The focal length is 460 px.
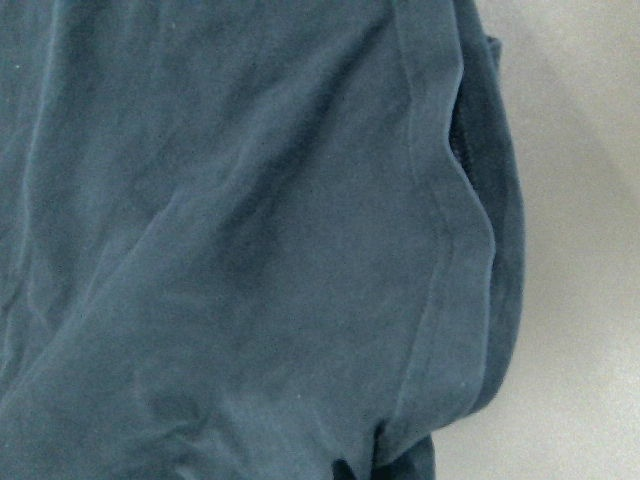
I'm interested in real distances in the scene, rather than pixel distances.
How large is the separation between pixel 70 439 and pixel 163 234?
11.9cm

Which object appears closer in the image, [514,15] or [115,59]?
[514,15]

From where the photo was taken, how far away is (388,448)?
7.11 inches

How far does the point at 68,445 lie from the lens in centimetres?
23.3

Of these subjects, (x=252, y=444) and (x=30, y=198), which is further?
(x=30, y=198)

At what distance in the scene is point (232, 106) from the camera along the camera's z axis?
0.203 m

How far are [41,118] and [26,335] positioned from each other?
11.6 centimetres

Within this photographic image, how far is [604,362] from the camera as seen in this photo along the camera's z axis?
19.0 centimetres

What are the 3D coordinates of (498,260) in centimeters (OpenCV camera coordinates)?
(6.8, 0.8, 17.8)

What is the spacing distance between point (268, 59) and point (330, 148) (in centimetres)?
4.6

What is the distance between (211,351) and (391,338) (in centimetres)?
8.4

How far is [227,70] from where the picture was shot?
0.659 feet

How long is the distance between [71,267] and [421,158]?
0.185 meters

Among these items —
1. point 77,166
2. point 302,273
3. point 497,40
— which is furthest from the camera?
point 77,166

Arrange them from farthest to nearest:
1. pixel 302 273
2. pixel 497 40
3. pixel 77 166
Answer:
pixel 77 166, pixel 302 273, pixel 497 40

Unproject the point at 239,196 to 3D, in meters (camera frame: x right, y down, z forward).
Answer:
(-0.035, -0.018, 0.199)

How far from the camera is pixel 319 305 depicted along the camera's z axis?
0.200 m

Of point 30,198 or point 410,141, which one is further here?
point 30,198

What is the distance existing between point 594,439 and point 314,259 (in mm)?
143

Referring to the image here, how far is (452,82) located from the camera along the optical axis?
17.3 centimetres

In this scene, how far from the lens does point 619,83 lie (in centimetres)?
17.2

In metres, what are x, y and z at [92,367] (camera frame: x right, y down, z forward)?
(-0.108, 0.061, 0.217)

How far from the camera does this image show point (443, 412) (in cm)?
17.4
